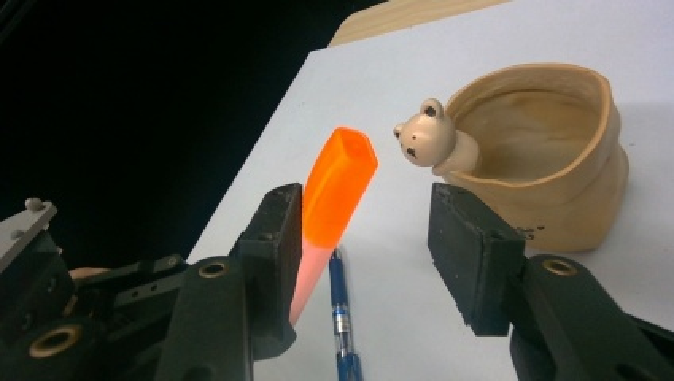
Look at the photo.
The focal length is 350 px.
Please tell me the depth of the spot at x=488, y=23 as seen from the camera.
~31cm
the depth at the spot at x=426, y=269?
~23cm
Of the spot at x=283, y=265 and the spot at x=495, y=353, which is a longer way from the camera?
the spot at x=495, y=353
